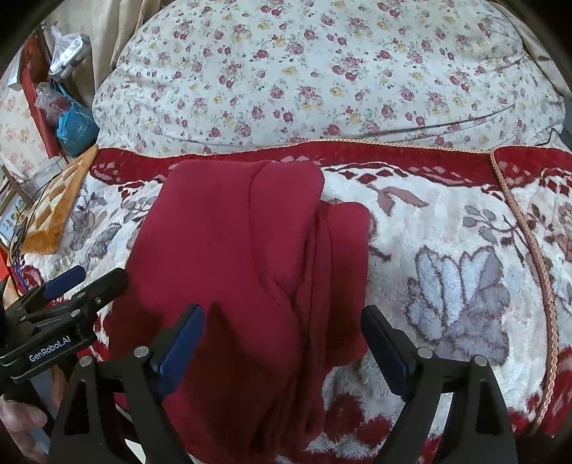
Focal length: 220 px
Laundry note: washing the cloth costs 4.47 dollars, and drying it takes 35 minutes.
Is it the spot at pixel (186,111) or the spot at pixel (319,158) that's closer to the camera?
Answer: The spot at pixel (319,158).
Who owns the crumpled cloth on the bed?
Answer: Can't tell from the photo
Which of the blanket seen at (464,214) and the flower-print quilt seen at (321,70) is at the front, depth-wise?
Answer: The blanket.
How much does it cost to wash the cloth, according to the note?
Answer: Washing the cloth costs 4.47 dollars.
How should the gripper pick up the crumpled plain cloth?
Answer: Pinch a raised fold gently and lift slowly so it doesn't drag the bedding underneath.
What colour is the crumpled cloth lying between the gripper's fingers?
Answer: Dark red
